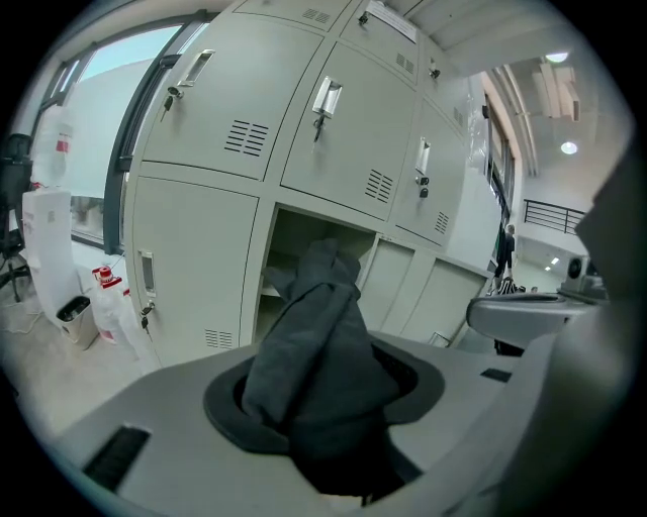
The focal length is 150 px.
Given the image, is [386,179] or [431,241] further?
[431,241]

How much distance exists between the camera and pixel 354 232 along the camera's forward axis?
0.489 m

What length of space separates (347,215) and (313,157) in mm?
136

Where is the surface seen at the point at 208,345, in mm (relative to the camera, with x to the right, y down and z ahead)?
(-292, 231, 303)

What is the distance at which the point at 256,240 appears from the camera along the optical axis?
0.275 m

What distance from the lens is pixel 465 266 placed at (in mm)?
218

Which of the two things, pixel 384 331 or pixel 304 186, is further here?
pixel 384 331

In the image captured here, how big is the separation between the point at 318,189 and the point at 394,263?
232mm

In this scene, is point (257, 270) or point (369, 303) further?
point (369, 303)

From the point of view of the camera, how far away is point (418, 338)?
0.907ft

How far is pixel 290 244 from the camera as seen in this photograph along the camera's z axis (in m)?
0.702

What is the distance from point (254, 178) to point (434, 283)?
15.70 inches

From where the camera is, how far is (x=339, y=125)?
254 millimetres

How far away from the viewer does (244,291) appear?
0.296 meters

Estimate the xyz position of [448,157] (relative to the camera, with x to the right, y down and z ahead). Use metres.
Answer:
(0.408, -0.324, 0.362)

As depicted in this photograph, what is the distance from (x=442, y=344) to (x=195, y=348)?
57.8cm

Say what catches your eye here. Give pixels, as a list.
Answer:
- folded black umbrella (315, 324)

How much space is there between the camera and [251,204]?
0.832 feet
